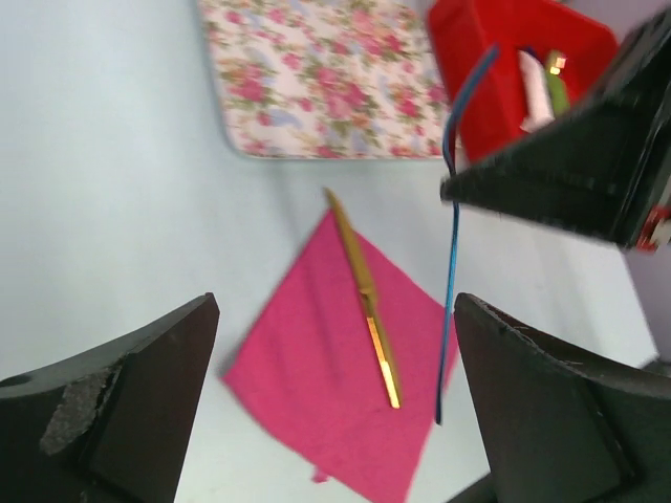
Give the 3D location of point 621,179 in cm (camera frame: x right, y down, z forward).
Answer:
(12.6, -3.3, 18.1)

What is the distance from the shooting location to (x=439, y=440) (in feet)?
1.300

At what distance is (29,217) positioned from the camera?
26.7 cm

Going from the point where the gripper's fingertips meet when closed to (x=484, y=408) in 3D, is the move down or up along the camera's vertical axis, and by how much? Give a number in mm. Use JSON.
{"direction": "down", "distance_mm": 28}

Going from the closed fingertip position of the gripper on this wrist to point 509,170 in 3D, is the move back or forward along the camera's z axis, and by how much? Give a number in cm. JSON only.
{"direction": "forward", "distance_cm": 5.1}

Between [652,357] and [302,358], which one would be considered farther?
[652,357]

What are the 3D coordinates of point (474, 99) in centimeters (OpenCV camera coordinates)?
(16.9, -19.5, 51.0)

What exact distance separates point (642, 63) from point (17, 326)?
356mm

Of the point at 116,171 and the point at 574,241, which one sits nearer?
the point at 116,171

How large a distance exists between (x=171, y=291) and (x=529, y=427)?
269 mm

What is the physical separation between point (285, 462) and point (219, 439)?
0.185ft

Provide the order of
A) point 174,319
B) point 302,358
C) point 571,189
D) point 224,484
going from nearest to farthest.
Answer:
point 174,319 → point 571,189 → point 224,484 → point 302,358

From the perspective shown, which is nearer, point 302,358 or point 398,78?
point 302,358

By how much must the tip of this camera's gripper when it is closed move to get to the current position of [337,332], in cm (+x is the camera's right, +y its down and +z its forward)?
(0.0, 5.2, 21.6)

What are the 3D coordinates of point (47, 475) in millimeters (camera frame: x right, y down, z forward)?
(-47, 36, 66)

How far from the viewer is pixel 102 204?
0.292m

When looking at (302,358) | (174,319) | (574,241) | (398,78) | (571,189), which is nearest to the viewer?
(174,319)

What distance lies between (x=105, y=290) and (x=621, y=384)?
297 mm

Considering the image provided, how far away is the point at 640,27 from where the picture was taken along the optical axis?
0.193 metres

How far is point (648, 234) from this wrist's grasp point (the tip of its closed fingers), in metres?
0.137

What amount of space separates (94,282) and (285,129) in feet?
0.701

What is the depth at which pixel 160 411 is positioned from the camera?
0.102m

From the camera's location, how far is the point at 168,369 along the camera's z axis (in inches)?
4.21

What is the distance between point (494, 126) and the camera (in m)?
0.486

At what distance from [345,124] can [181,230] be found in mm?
210

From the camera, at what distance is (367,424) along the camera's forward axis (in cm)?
35.8

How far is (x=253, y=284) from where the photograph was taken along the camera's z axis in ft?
1.106
